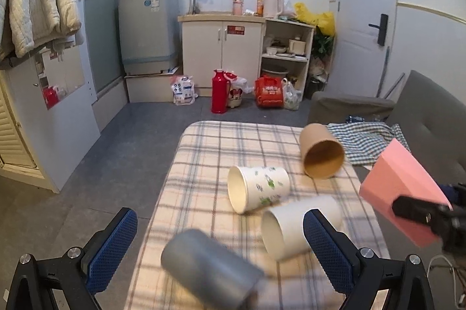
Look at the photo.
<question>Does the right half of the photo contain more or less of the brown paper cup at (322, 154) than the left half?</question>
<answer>more</answer>
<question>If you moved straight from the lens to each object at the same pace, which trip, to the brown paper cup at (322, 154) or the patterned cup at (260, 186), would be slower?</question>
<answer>the brown paper cup</answer>
